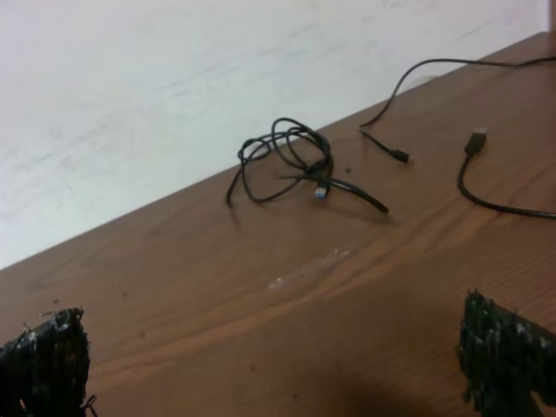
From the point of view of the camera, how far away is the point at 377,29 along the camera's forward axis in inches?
22.32

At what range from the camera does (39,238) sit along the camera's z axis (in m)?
0.608

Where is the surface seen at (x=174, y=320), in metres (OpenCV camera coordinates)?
(-0.103, 0.111, 0.369)

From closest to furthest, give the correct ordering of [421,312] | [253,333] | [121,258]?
[421,312]
[253,333]
[121,258]

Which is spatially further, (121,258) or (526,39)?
(526,39)

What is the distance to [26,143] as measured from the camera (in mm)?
534

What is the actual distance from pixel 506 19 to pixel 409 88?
0.584 ft

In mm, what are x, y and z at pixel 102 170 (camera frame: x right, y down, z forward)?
(-276, -59, 577)

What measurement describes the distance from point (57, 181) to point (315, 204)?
409mm

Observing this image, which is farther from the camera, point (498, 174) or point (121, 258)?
point (121, 258)

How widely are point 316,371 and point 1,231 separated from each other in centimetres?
57.9

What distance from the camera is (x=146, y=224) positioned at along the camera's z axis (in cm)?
56.4

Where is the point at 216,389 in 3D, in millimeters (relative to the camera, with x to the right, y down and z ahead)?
(-48, 140, 289)

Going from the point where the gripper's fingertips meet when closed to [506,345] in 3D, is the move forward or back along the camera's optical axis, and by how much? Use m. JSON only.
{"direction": "back", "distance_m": 0.019}

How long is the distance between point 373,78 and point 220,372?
19.44 inches

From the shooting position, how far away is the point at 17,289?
0.541m

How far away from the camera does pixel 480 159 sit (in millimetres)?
405

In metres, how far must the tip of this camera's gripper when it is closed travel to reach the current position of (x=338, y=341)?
0.208

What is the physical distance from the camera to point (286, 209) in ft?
1.510

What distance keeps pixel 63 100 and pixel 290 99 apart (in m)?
0.332

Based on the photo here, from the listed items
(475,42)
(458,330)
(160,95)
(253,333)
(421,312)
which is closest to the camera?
(458,330)

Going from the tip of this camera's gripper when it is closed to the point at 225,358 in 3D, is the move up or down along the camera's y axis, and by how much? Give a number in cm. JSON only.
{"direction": "down", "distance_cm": 9.0}

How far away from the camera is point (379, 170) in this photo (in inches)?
17.93

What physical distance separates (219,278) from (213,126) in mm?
277

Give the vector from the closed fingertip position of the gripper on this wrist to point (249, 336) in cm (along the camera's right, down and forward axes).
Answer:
(-2.0, 7.4, 22.4)

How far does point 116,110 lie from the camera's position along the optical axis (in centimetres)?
54.0

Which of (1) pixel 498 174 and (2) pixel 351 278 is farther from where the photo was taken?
(1) pixel 498 174
